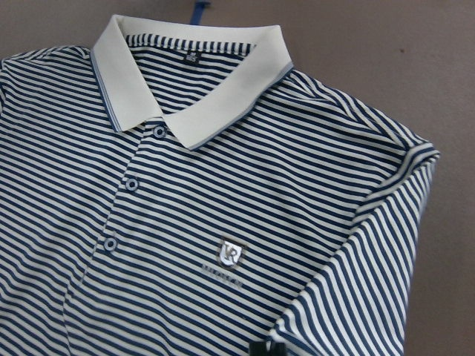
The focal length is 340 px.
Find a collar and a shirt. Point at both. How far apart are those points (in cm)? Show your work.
Collar: at (236, 89), depth: about 28.0 cm
Shirt: at (206, 202), depth: about 26.5 cm
Offset in the image plane: about 9.4 cm
Depth offset = 28.0 - 26.5 = 1.5 cm
Total distance = sqrt(offset in the image plane^2 + depth offset^2) = sqrt(9.4^2 + 1.5^2) = 9.5 cm
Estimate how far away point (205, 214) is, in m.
0.262
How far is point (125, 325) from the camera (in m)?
0.244
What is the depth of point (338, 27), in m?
0.285
